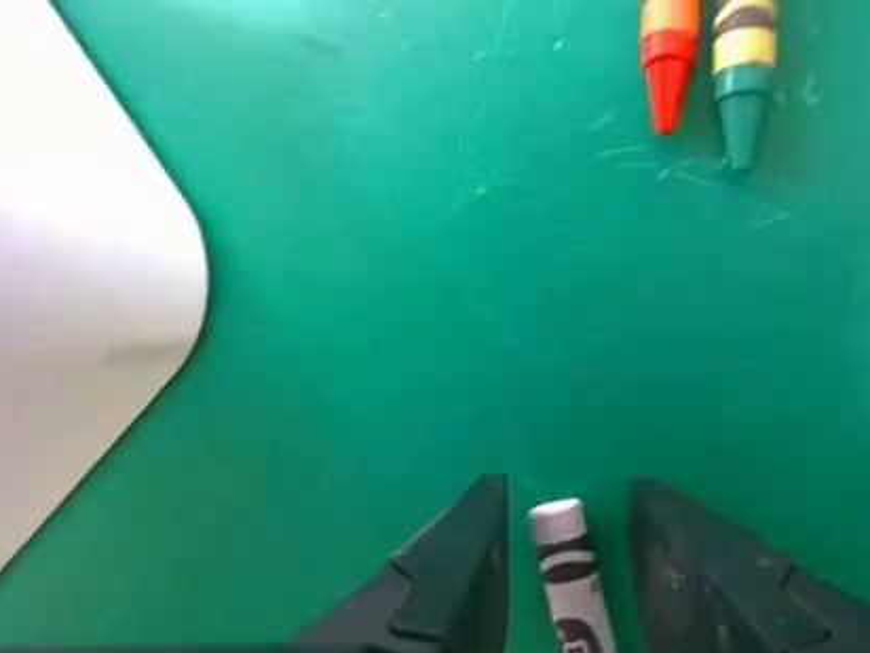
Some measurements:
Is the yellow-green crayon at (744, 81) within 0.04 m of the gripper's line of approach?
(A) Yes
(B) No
B

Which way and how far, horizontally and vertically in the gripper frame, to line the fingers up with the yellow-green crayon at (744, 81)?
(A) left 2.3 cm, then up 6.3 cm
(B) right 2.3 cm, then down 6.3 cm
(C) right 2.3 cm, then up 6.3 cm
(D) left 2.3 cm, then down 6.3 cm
C

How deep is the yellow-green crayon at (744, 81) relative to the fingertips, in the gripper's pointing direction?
0.9 cm

